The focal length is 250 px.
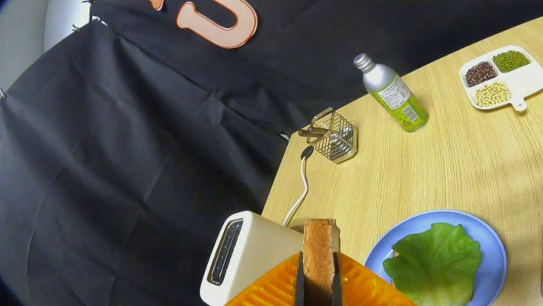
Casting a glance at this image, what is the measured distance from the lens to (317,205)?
1.833 feet

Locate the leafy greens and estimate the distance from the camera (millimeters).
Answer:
(435, 265), 222 millimeters

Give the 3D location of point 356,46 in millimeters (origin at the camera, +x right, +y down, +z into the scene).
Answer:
(233, -358, 638)

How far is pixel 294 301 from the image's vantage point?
88 mm

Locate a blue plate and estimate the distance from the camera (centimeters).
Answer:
(492, 249), 17.5 centimeters

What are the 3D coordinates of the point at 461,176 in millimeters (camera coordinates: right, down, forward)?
(280, 42, 292)

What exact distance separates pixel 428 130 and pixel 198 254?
0.948m

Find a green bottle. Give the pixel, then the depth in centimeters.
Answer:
(392, 95), 37.8 centimeters

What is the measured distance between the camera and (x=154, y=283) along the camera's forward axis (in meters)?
0.767

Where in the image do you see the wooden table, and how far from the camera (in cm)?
(496, 158), 25.1 cm

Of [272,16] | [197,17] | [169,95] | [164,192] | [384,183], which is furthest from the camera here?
[169,95]

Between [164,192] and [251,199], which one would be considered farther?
[251,199]

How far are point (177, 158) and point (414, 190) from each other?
0.912 meters

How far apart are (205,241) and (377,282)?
38.50 inches

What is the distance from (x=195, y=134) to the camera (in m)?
1.087

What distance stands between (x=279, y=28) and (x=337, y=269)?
77.0 centimetres

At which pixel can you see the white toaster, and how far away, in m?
(241, 255), 0.371 m

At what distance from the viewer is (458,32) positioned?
42.3 centimetres

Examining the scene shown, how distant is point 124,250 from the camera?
77.3 cm

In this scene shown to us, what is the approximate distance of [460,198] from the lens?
0.276 m

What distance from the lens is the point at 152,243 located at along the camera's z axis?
0.846 m

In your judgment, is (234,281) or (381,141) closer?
(234,281)

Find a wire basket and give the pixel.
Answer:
(335, 135)
